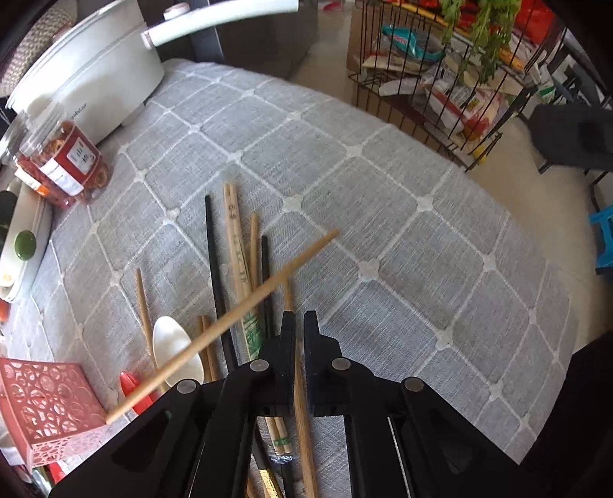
Operator: How far is point <298, 398> from where the picture was taken in centimeters? Answer in a sentence.
Robot: Looking through the camera, point <298, 398> is about 12.3 centimetres away.
Operator: How far back from the lens is point <430, 316> in centimeters? Answer in a sentence.
Robot: The camera depth at point <430, 316> is 13.5 centimetres.
Operator: how far away is point <415, 264> from the camera in this shot
Answer in centimeters. Answer in a sentence.
Robot: The range from the camera to point <415, 264> is 14.7 centimetres.
Operator: How far away does point <211, 253> sit from the point where this was shot in centimeters? Answer in a sentence.
Robot: Point <211, 253> is at a depth of 15.4 centimetres.
Operator: Is point <362, 65> further back in the scene than point <198, 154>? (Y/N)
Robot: Y.
Operator: Given 4 centimetres, is point <399, 397> nearer the camera than that? (Y/N)
Robot: N.
